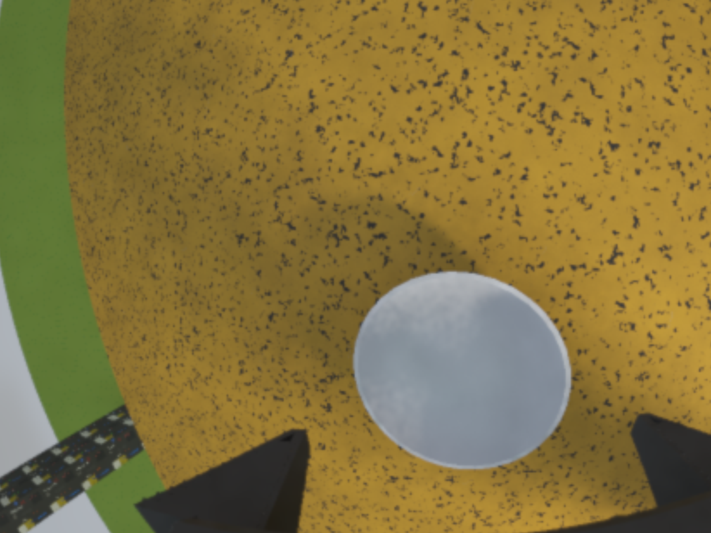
### what is distance of the bowl at (462,371) to the camera
[cm]
26 centimetres

### Can you tell if point (530,51) is more than 30 centimetres away from the camera?
no

### So how far away from us is point (473,346) in this picture? [cm]
25 centimetres

